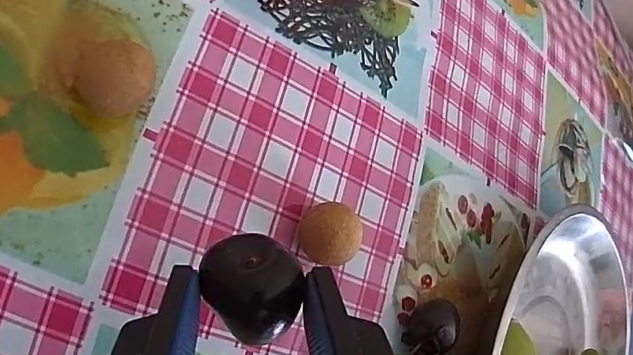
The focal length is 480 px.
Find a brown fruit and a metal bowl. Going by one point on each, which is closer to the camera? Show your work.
Brown fruit: pixel (331, 232), depth ≈ 17.7 cm
Metal bowl: pixel (567, 295), depth ≈ 29.3 cm
Depths: 17.7 < 29.3
Closer: brown fruit
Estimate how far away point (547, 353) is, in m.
0.274
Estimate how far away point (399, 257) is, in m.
0.218
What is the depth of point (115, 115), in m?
0.156
